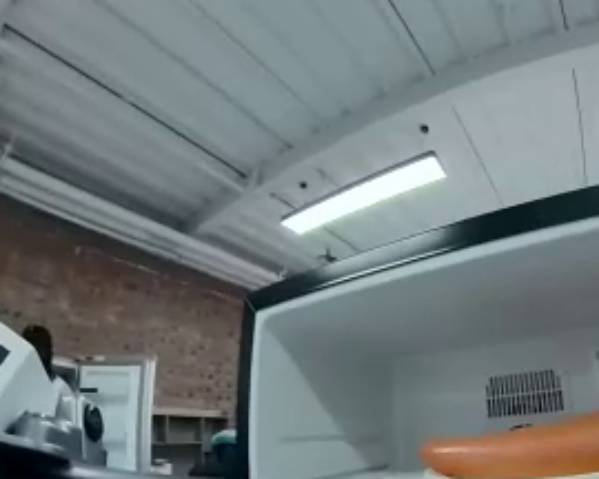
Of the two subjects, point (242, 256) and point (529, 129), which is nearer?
point (529, 129)

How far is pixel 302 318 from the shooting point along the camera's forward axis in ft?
0.901

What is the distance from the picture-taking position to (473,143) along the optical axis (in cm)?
185.3

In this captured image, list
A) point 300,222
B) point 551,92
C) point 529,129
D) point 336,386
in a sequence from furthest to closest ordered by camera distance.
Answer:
point 300,222, point 529,129, point 551,92, point 336,386

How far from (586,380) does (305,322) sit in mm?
273

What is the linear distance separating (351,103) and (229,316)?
2.113 m

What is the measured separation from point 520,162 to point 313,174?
52.98 inches

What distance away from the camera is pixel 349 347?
32.8cm

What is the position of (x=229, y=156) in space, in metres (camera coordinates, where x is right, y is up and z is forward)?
(-0.449, 0.523, 2.317)

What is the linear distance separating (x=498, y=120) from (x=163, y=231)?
233.9 cm

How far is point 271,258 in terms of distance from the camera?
3.377 meters

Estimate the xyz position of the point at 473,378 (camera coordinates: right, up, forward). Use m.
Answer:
(0.178, -0.146, 0.302)

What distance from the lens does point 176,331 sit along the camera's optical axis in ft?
9.193

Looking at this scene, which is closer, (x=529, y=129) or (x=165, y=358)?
(x=529, y=129)

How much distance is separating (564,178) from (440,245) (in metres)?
2.407

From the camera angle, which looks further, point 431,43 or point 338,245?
point 338,245

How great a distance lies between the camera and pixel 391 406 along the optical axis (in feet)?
1.170

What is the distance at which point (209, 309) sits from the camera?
3054mm

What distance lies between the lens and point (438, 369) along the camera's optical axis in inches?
13.24

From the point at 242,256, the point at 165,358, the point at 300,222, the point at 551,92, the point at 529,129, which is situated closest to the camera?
the point at 551,92

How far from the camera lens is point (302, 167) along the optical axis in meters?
2.041

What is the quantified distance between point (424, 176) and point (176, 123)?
1459mm

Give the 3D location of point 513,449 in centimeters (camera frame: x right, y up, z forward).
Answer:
(11.8, -12.3, 14.2)
